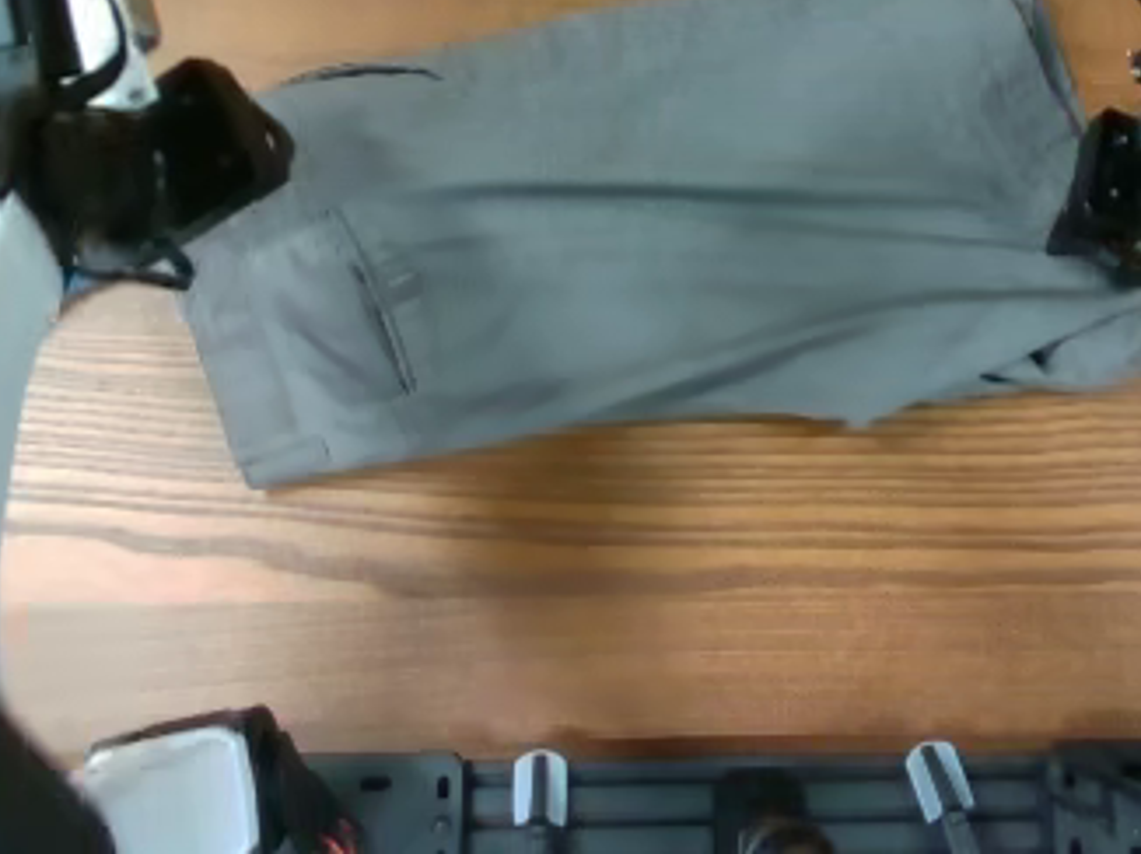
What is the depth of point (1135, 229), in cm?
79.8
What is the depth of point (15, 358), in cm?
52.8
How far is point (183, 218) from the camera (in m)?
0.725
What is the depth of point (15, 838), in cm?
41.6
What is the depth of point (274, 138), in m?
0.803
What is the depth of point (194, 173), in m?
0.716
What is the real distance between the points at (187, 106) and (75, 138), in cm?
13.3
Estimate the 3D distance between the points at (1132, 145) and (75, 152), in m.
0.505
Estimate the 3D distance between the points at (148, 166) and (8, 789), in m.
0.319
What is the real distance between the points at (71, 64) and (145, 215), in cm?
7.7
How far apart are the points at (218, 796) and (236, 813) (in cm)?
1.5
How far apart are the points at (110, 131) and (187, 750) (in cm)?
25.5
